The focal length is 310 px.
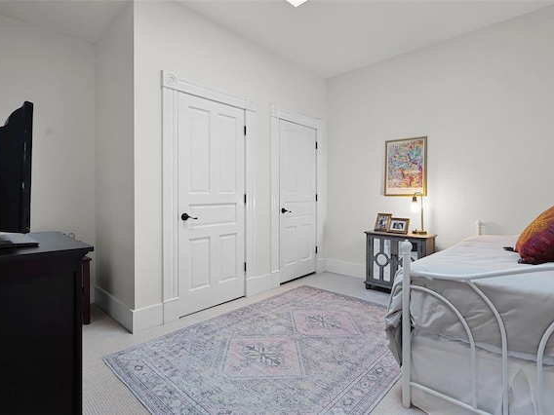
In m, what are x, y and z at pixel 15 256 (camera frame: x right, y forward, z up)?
(-0.85, 1.03, -0.16)

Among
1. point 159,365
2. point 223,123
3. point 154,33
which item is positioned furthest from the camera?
point 223,123

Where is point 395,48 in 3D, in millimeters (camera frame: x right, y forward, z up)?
(1399, 3535, 1877)

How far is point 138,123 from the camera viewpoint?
2607 mm

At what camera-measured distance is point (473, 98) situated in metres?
3.16

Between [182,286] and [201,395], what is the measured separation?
1.25 meters

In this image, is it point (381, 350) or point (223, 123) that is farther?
point (223, 123)

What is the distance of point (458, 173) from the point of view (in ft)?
10.8

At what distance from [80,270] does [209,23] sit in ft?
9.08

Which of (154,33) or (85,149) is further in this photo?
(85,149)

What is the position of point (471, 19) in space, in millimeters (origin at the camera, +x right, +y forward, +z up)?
(1941, 2958, 1870)

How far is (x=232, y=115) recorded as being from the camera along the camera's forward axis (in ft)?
10.6

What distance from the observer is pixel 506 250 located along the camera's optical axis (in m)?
2.06

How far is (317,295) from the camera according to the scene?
338cm

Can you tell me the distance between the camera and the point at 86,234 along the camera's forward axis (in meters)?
3.30

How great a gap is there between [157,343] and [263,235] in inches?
64.4

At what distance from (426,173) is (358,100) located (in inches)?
54.1

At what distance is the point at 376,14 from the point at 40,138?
347cm

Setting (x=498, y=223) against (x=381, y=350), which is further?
(x=498, y=223)

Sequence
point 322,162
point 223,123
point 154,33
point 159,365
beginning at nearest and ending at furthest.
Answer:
point 159,365 < point 154,33 < point 223,123 < point 322,162

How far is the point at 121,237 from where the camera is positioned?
2805 millimetres

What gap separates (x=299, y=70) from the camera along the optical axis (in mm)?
4064

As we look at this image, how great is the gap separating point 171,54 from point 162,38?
0.13 m
